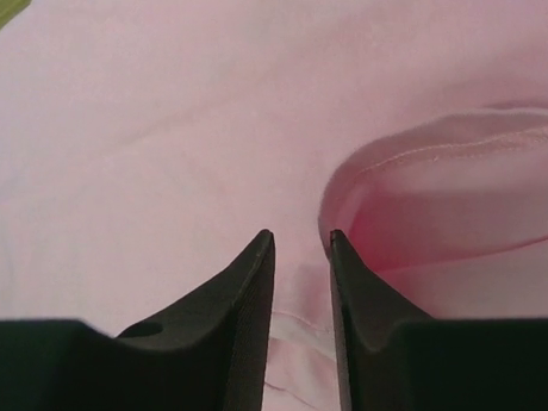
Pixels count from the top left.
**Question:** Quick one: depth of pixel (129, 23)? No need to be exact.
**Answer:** 25 cm

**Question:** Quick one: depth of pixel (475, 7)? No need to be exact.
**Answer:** 15 cm

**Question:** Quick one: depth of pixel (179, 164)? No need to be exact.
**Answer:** 24 cm

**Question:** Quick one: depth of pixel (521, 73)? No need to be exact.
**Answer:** 14 cm

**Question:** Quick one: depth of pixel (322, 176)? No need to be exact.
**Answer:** 19 cm

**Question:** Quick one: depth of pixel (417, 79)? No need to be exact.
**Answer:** 16 cm

